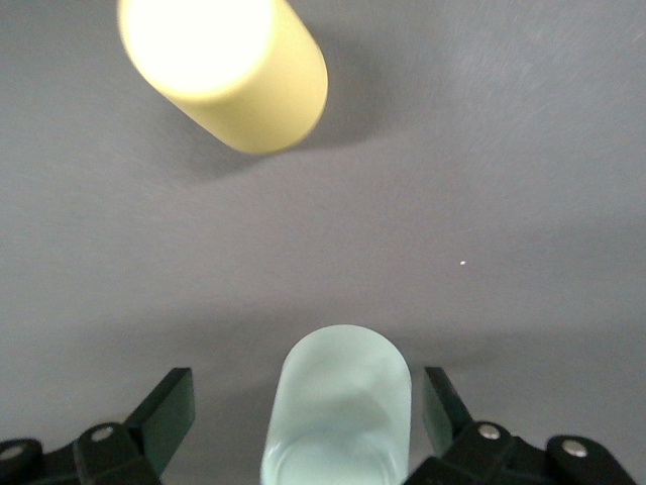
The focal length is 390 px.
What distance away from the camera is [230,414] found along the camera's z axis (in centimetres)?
23.6

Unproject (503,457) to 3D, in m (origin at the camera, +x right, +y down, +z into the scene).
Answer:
(0.043, 0.052, 0.095)

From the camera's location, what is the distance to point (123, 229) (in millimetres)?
230

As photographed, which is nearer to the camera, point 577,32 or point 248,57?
point 248,57

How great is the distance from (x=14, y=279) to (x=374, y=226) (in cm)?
22.3

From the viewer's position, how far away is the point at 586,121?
0.202 m

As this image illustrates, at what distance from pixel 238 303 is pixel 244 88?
12.7 centimetres

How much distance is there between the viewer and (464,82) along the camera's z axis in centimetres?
20.6

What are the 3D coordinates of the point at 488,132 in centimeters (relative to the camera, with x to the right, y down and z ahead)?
(8.7, -5.9, 20.7)

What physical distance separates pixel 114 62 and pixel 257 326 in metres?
0.172

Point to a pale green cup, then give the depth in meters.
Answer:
(339, 410), 0.146 meters

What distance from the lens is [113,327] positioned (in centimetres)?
23.7

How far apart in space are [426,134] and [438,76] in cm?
3.1

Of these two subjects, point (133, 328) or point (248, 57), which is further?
point (133, 328)

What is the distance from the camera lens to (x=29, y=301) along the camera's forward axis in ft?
0.786

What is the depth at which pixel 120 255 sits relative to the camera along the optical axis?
23.2cm

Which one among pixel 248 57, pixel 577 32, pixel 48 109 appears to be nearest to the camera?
pixel 248 57

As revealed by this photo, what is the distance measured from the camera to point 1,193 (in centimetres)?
23.4
